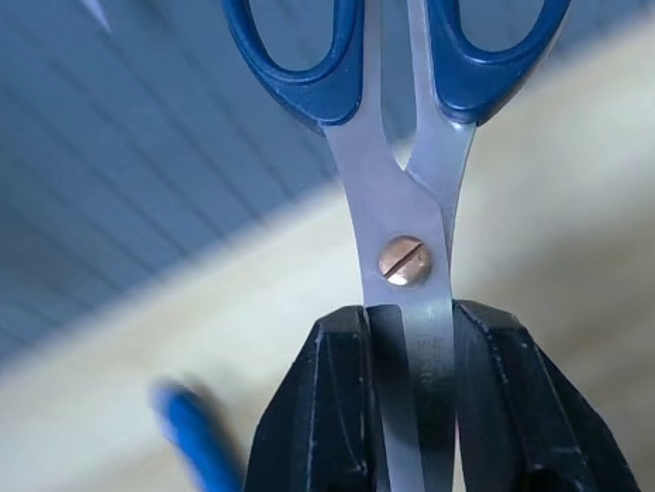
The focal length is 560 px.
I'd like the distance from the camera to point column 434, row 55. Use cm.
10.2 cm
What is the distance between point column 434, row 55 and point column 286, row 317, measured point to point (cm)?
21.8 cm
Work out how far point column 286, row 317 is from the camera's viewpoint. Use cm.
30.2 cm
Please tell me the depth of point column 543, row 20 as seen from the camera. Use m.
0.099 m
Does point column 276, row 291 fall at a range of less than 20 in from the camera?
yep
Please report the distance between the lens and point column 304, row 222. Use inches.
13.3 in
